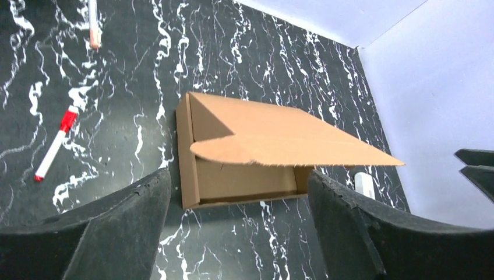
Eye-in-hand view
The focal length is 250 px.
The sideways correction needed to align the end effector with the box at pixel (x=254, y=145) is 1.5 centimeters to the right.
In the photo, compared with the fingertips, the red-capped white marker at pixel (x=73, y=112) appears higher.
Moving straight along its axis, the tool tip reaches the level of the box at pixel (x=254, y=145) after 8.3 centimeters.
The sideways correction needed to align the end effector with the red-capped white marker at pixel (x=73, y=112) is 24.6 centimeters to the left.
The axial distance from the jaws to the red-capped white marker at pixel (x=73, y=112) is 18.6 centimeters.
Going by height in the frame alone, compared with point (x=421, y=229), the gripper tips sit higher.
